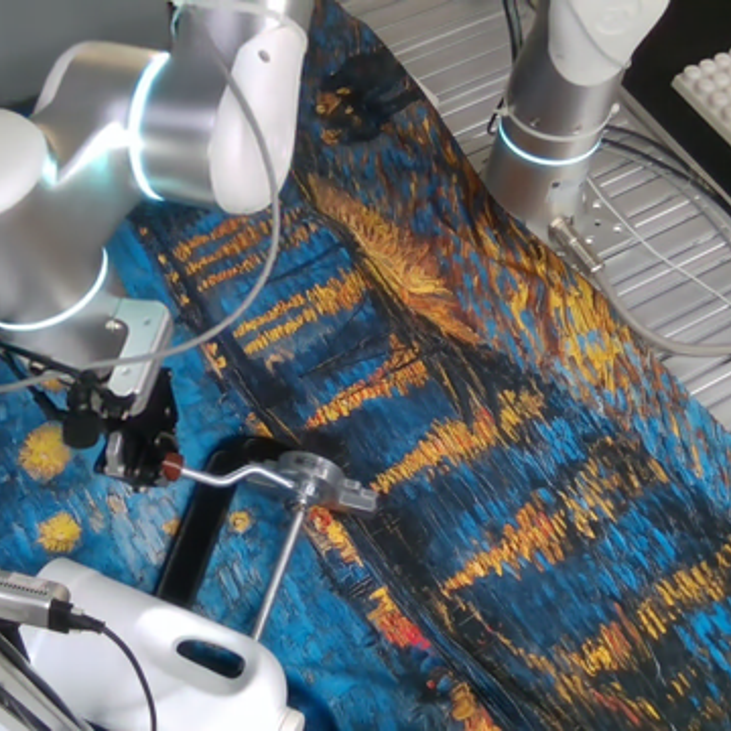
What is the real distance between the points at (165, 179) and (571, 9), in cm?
49.6
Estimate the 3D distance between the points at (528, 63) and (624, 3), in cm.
13.6
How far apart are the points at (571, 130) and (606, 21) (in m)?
0.155
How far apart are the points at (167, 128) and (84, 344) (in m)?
0.173
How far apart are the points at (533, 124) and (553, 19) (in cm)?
15.4
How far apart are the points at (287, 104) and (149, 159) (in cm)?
10.0
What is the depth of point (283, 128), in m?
0.636
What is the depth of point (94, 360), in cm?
70.3
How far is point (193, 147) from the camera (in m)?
0.607
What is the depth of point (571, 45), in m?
0.950
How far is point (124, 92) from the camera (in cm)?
61.3
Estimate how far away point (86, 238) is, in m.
0.643
